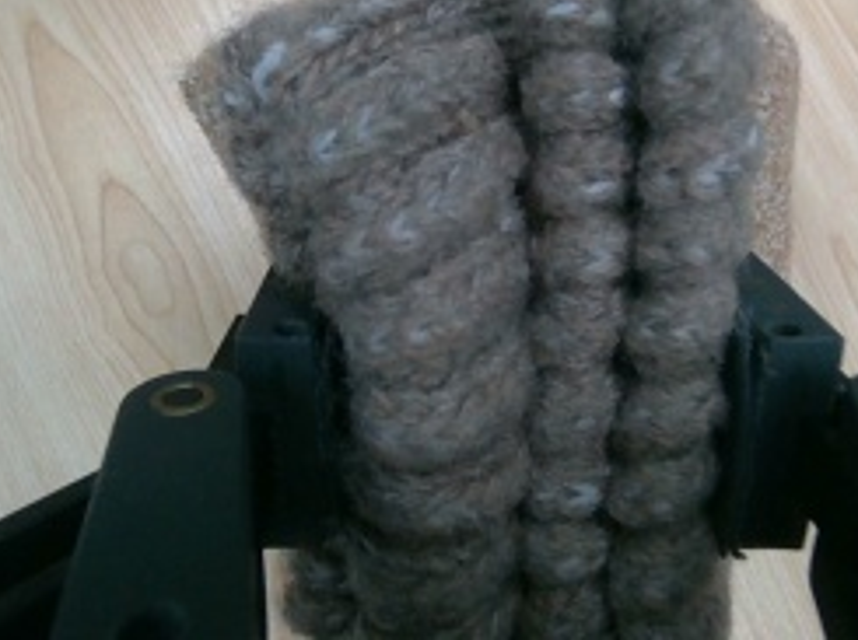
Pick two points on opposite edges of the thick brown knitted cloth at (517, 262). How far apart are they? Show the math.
Actual size ~ 4.8 cm
Edge pixels: (274, 262), (737, 262)
Apparent size = 737 - 274 = 463 px
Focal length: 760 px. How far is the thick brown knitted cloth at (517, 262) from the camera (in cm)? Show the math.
Distance from the camera = focal length * actual size / apparent size = 760 * 4.8 / 463 = 7.9 cm
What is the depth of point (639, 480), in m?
0.081
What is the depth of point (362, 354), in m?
0.074
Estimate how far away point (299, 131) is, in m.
0.074
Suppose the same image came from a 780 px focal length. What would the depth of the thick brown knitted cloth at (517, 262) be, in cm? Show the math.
Distance from the camera = focal length * actual size / apparent size = 780 * 4.8 / 463 = 8.1 cm
